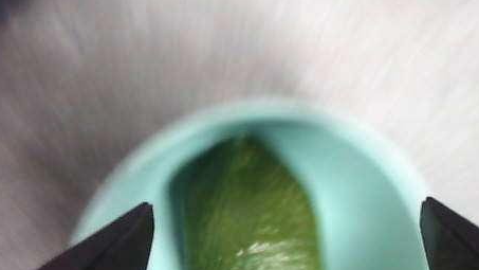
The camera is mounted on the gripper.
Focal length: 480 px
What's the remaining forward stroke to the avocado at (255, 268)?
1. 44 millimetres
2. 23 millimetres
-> 2.
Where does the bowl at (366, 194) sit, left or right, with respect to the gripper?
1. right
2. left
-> 1.
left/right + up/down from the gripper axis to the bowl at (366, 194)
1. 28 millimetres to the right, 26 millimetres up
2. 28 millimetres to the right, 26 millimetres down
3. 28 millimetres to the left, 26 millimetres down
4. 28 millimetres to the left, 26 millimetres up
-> 2.
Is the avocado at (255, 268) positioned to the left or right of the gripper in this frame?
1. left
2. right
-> 1.
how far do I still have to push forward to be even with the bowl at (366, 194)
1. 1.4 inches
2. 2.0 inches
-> 2.
